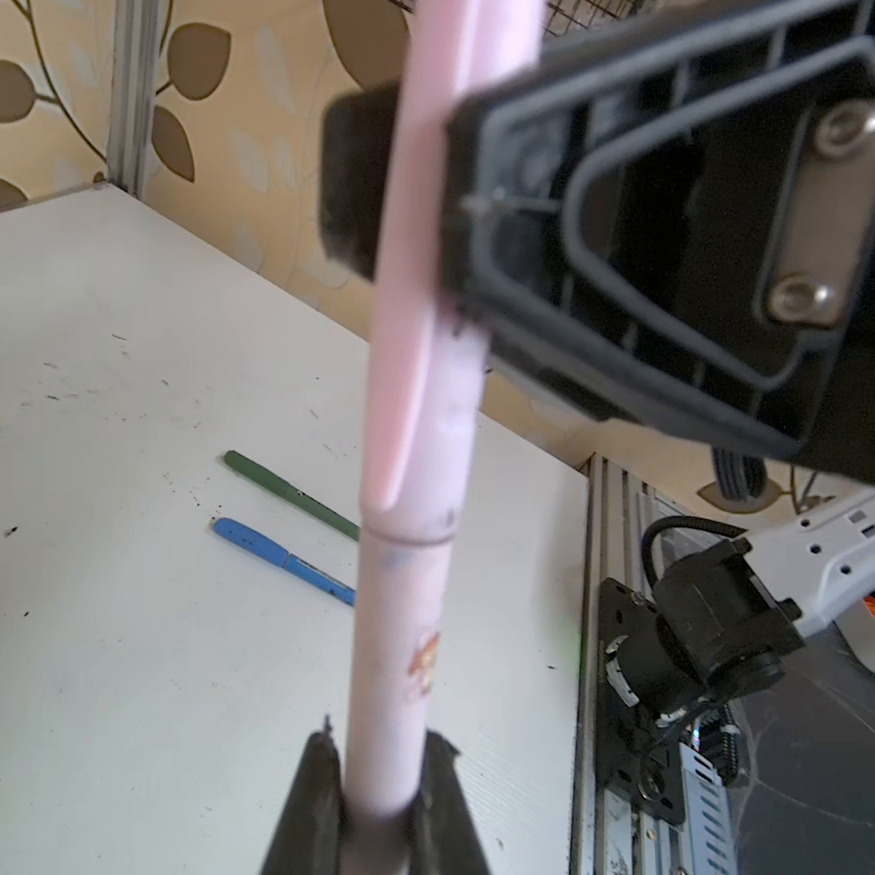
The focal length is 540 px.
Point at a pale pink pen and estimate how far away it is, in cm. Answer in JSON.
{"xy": [474, 16], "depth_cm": 4.7}
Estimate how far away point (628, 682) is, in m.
0.440
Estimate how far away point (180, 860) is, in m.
0.274
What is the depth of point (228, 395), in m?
0.514
